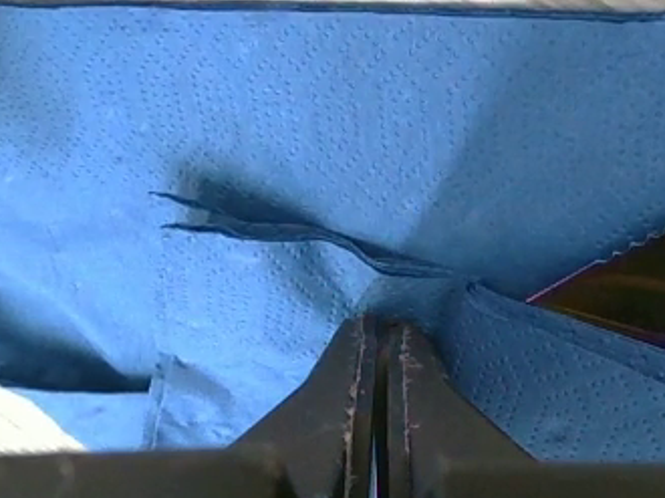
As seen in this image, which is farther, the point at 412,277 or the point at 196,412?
the point at 196,412

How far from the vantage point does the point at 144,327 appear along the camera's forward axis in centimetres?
17.5

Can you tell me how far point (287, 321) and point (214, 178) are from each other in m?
0.03

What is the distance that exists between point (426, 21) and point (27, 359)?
13.2 cm

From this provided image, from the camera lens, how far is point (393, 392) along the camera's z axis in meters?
0.11

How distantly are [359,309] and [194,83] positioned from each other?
5.0 cm

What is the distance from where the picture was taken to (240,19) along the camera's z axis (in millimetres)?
131

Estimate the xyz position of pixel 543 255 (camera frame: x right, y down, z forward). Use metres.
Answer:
(0.034, 0.001, 0.124)

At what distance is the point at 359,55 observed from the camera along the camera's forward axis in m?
0.12

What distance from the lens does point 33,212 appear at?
6.82 inches

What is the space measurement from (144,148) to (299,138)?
0.113 ft

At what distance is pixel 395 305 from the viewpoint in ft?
0.46

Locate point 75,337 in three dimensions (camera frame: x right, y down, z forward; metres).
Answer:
(-0.059, 0.021, 0.189)

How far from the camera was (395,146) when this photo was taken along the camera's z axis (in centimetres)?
12.8

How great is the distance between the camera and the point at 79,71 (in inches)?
5.94

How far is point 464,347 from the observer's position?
0.13 m

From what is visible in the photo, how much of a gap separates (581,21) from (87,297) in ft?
0.40

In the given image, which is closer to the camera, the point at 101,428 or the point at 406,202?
the point at 406,202

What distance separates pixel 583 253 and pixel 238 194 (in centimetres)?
6.3

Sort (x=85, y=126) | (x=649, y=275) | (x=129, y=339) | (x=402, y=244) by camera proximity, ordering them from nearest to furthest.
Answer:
1. (x=649, y=275)
2. (x=402, y=244)
3. (x=85, y=126)
4. (x=129, y=339)

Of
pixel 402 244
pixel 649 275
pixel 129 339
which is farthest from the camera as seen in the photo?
pixel 129 339

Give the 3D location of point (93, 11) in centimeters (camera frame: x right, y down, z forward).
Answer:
(-4.2, -4.2, 14.4)
